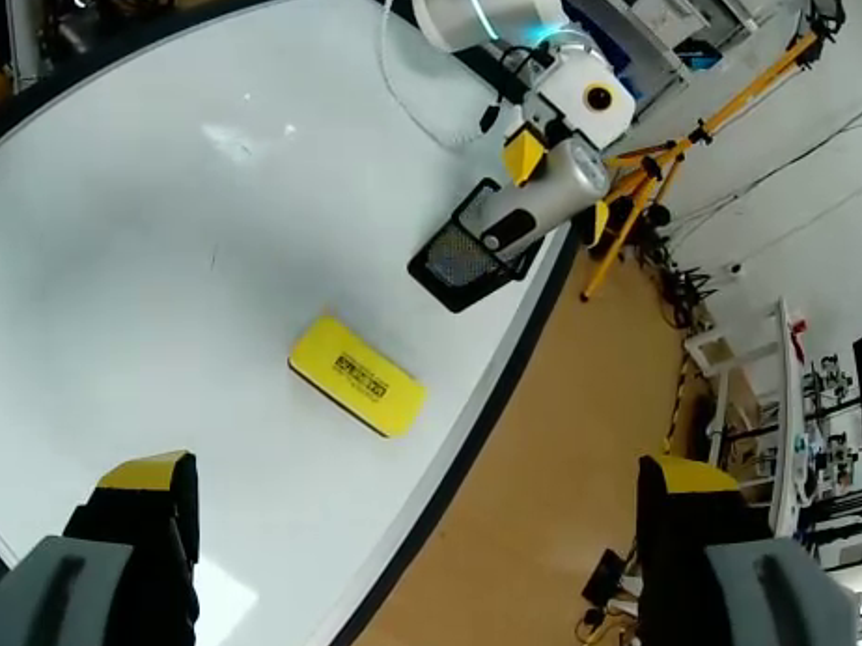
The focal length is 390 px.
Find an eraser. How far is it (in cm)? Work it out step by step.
Position in the image: (357, 376)
Endpoints: (300, 334), (415, 420)
Span in the image = √((415 − 300)² + (420 − 334)²) = 144 px
Physical span ≈ 11.3 cm
Depth = focal length × physical span ÷ span in the image = 390 × 11.3 ÷ 144 = 30.6 cm
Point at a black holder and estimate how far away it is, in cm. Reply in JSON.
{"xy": [467, 254], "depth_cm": 32.9}
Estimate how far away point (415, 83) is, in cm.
52.0
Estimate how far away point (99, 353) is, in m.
0.230
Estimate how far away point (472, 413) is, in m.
0.359
